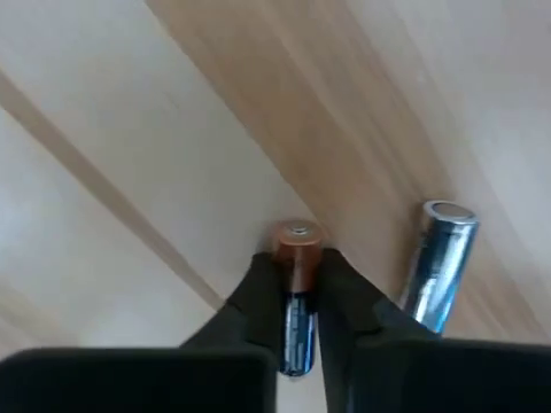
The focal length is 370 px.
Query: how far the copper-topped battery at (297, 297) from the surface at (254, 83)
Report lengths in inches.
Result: 2.1 in
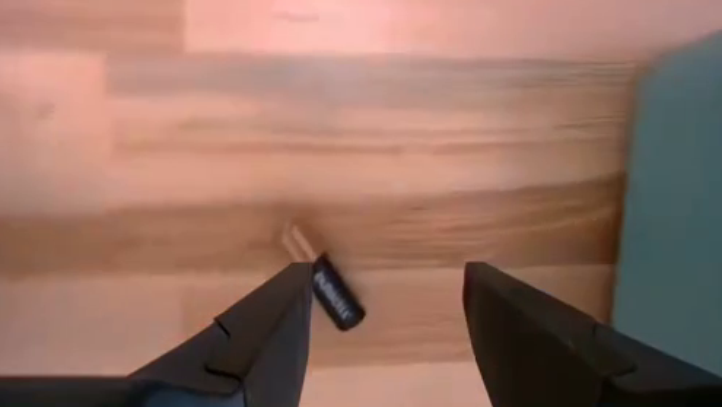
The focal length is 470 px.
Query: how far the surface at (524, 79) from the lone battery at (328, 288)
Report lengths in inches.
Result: 4.4 in
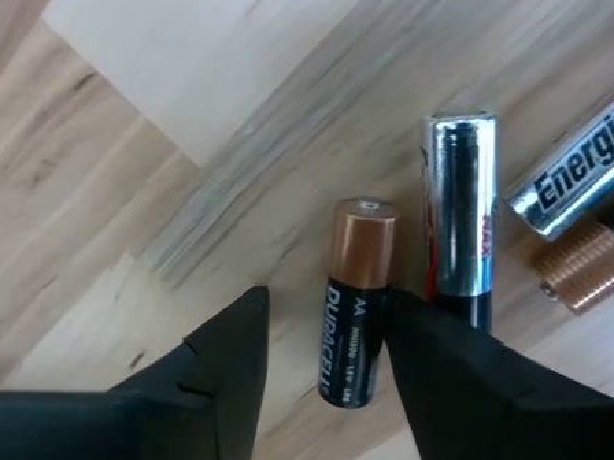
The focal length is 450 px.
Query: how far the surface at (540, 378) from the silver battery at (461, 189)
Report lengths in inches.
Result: 1.3 in
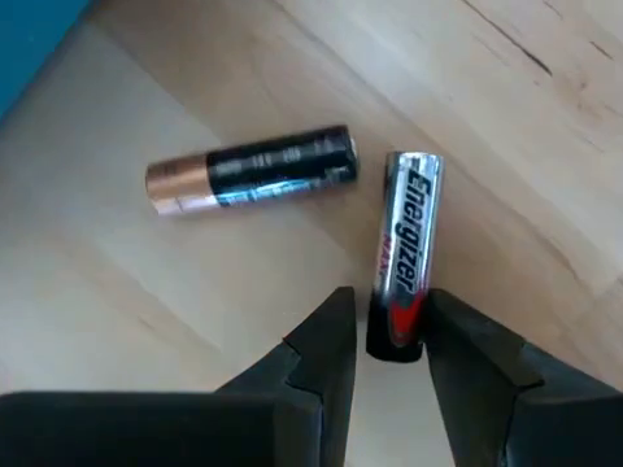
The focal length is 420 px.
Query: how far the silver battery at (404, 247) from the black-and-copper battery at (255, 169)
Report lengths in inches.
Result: 1.5 in
